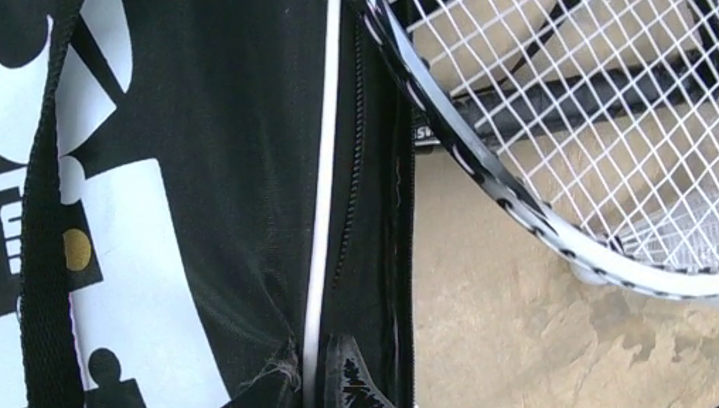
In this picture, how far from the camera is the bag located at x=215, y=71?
8.0 inches.
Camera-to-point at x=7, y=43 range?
8.2 inches.
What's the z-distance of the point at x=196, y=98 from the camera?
8.1 inches.
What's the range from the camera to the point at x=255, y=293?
7.7 inches.
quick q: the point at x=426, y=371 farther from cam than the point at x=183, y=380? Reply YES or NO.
YES.
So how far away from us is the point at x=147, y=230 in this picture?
8.1 inches.
